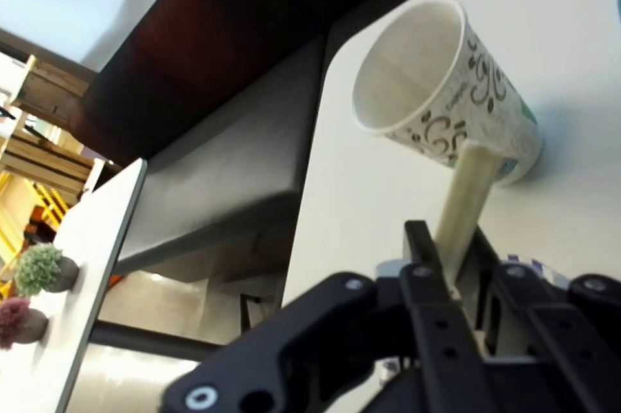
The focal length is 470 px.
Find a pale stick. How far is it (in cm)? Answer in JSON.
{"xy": [469, 195], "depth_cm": 14.4}
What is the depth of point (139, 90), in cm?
165.0
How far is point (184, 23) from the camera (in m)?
1.333
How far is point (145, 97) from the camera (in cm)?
167.3
